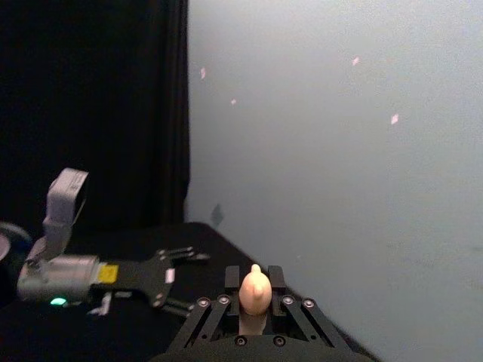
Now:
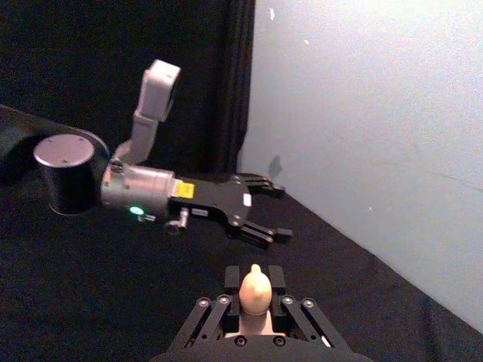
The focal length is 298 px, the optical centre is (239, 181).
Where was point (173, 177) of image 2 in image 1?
[97, 261]
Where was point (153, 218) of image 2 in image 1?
[79, 303]
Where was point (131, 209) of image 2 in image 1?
[52, 301]
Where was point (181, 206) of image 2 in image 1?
[104, 291]
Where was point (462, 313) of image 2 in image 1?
[378, 352]
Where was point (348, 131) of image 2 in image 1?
[274, 185]
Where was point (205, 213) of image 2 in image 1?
[128, 295]
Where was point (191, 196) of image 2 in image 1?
[113, 280]
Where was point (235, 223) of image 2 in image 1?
[157, 303]
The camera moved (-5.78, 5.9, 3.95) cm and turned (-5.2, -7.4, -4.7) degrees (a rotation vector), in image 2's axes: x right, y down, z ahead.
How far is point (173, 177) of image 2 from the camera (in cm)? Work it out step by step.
Match in image 1: (97, 261)
Lens distortion: small
Corrected for the turn = (97, 261) rotated by (5.2, 7.4, 4.7) degrees = (139, 220)
Parallax in y = 220 - 177 = 43 px
Pixels from centre = 220 - 181 = 39 px
Depth = (focal length * move down - pixels from centre * move ahead) / parallax = (298 * 5.9 - 39 * 3.95) / 43 = (1758.2 - 154.05) / 43 = 1604.15 / 43 = 37.3 cm
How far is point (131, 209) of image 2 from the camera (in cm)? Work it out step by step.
Match in image 1: (52, 301)
Lens distortion: small
Corrected for the turn = (52, 301) rotated by (5.2, 7.4, 4.7) degrees = (99, 251)
Parallax in y = 251 - 209 = 42 px
Pixels from centre = 251 - 181 = 70 px
Depth = (focal length * move down - pixels from centre * move ahead) / parallax = (298 * 5.9 - 70 * 3.95) / 42 = (1758.2 - 276.5) / 42 = 1481.7 / 42 = 35.3 cm
